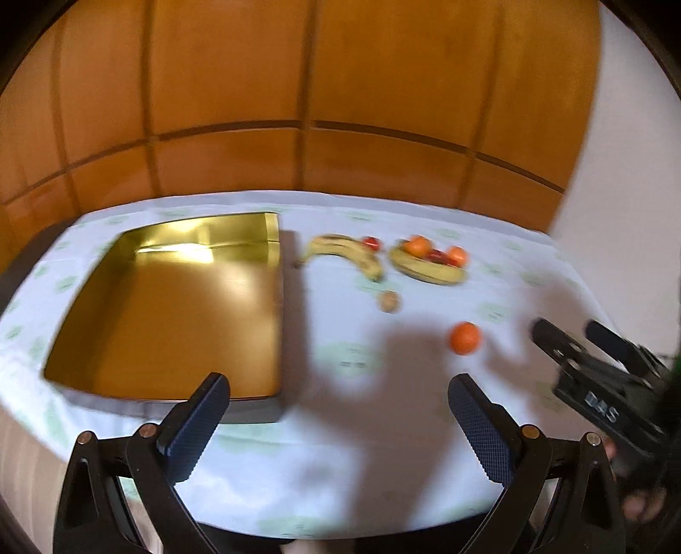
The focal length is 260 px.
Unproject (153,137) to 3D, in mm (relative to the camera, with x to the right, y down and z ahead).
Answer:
(-427, -369, 405)

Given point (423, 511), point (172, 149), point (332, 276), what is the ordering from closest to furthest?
point (423, 511) → point (332, 276) → point (172, 149)

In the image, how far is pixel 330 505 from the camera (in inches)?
6.07

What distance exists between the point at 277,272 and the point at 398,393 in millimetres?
169

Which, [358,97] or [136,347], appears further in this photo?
[358,97]

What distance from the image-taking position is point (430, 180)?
1.752 feet

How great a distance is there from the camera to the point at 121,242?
0.987 ft

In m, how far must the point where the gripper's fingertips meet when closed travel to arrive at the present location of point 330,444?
0.107

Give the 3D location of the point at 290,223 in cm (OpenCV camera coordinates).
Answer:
(-8.2, -12.8, 43.4)

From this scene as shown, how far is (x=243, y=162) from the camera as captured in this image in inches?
19.27

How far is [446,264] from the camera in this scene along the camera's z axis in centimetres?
38.1

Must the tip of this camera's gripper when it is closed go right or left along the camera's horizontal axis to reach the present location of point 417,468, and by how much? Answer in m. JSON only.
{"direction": "right", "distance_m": 0.068}

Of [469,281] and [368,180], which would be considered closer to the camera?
[469,281]

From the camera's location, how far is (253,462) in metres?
0.171

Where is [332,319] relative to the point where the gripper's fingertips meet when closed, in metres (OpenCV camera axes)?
(-0.007, -0.010, 0.163)

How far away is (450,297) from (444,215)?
278 mm

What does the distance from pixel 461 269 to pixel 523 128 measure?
1.490 feet

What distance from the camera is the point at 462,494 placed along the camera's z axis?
0.161 meters

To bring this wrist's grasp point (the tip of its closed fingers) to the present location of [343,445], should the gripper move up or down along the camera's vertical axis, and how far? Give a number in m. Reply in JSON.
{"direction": "down", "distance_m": 0.089}

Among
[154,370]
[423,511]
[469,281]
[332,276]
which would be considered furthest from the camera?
[469,281]

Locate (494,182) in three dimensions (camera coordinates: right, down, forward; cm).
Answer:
(39.0, -28.7, 52.2)

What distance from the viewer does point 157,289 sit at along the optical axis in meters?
0.289

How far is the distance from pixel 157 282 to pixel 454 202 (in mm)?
637

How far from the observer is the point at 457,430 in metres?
0.207

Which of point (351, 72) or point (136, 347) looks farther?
point (351, 72)

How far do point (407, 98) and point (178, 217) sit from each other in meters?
0.515

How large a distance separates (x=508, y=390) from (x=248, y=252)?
38.7cm
